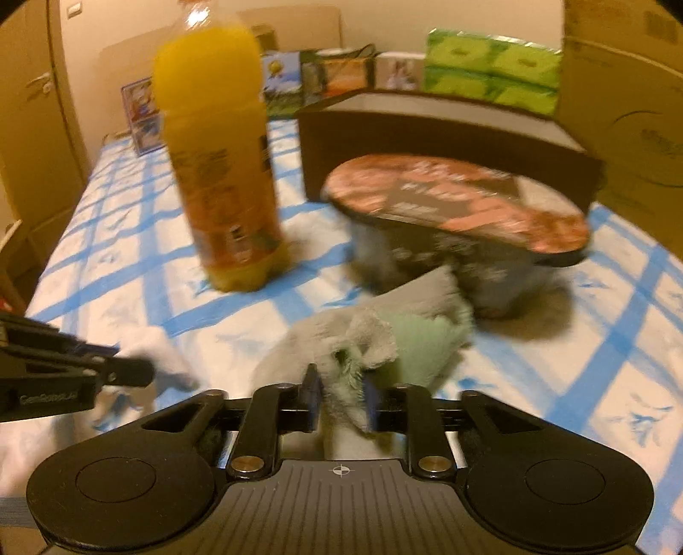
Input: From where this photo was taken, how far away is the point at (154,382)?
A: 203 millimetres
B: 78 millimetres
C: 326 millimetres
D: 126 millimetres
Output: A
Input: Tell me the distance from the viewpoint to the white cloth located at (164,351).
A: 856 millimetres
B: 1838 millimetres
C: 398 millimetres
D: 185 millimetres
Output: D
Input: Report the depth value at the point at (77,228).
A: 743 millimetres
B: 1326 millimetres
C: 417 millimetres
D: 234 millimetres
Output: C
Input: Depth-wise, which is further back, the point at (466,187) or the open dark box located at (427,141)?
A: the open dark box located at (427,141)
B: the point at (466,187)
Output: A
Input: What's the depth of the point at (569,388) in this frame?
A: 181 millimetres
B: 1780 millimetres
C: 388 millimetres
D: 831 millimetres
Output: A
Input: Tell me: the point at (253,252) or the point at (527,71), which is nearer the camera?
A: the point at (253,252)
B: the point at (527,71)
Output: A
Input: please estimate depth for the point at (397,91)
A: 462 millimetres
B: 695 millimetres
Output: A
